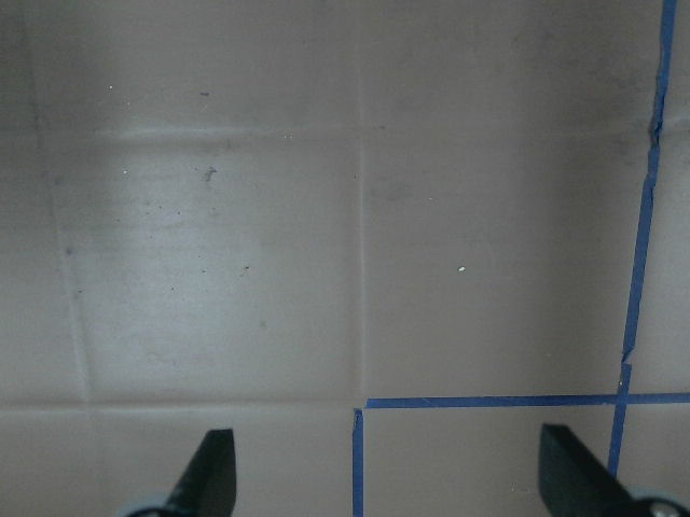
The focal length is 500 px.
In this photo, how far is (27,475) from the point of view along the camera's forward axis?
47.5 centimetres

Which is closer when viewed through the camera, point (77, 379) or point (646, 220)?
point (646, 220)

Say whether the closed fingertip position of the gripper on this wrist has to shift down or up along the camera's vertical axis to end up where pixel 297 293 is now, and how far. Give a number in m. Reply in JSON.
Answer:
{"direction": "up", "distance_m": 0.028}

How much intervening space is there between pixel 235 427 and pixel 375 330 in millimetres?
159

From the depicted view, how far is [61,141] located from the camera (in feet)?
1.308

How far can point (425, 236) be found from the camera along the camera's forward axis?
415 mm

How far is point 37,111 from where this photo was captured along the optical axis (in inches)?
15.48

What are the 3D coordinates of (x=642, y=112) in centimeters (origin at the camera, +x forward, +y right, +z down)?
(39.0, 23.0, -11.4)

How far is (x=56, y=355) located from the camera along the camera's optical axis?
444mm

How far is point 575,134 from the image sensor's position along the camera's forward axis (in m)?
0.394

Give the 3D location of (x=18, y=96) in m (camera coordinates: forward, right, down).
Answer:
(0.390, -0.257, -0.127)

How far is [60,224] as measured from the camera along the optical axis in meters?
0.415

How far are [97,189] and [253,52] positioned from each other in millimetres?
168

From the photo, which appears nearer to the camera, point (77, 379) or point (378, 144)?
point (378, 144)

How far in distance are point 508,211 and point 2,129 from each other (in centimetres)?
41.1

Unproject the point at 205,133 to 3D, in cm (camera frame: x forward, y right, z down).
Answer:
(39.6, -11.2, -9.9)

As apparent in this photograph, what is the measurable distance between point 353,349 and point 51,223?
274mm

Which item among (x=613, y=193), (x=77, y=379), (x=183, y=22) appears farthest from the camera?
(x=77, y=379)

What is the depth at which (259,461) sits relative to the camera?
46.8cm

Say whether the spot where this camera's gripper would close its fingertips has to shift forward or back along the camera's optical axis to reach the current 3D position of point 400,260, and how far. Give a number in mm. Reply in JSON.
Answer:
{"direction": "forward", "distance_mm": 260}

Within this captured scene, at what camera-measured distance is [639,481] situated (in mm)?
469

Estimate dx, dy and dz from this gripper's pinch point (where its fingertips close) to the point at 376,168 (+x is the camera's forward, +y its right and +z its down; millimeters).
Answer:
(242, 12, -130)

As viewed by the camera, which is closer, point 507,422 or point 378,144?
point 378,144

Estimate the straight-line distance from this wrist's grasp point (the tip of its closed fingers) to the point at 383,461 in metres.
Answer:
0.334

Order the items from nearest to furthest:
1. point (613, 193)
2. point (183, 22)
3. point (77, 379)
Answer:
1. point (183, 22)
2. point (613, 193)
3. point (77, 379)

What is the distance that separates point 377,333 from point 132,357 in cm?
21.8

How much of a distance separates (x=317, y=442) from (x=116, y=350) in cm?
19.8
